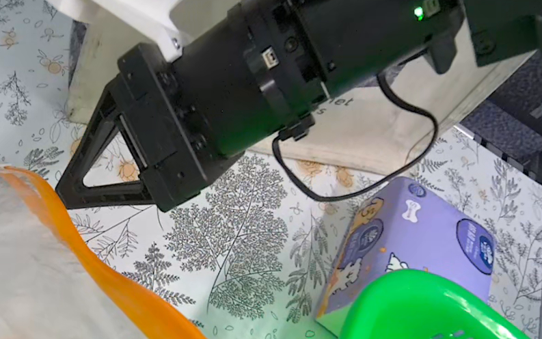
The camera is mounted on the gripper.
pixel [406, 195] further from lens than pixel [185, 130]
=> Yes.
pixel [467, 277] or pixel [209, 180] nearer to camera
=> Closer: pixel [209, 180]
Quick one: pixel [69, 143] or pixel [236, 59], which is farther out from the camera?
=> I think pixel [69, 143].
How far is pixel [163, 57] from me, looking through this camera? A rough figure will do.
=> 0.23 m.
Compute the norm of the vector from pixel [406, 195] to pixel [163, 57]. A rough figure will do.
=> roughly 0.27 m
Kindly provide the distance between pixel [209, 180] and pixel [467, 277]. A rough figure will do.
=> Straight line: 0.26 m.
